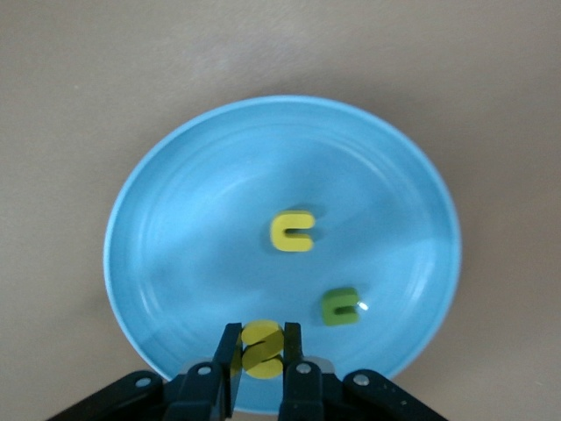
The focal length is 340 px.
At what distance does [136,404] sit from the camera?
101 millimetres

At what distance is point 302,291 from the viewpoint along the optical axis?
0.211 metres

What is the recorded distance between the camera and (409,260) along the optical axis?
8.03 inches

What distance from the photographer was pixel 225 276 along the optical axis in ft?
0.670

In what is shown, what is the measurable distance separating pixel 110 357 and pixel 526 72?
0.305 meters

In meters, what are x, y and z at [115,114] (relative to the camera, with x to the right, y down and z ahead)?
(-0.088, -0.052, 0.176)

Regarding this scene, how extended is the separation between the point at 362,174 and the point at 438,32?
0.082 meters

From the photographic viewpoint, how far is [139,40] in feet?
0.546

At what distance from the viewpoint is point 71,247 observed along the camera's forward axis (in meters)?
0.198

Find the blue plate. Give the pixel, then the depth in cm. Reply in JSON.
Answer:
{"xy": [202, 228], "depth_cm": 19.4}

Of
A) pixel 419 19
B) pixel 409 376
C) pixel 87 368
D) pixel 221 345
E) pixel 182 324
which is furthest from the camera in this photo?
pixel 409 376

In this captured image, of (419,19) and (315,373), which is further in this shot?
(419,19)

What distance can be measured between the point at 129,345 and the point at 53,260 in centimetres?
7.2

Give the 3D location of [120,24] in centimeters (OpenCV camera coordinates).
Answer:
(-7.9, -9.2, 16.4)

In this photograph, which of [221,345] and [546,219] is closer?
[221,345]

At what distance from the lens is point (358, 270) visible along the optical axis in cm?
20.9

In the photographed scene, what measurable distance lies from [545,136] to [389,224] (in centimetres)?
10.4

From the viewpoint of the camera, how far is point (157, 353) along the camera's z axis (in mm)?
199
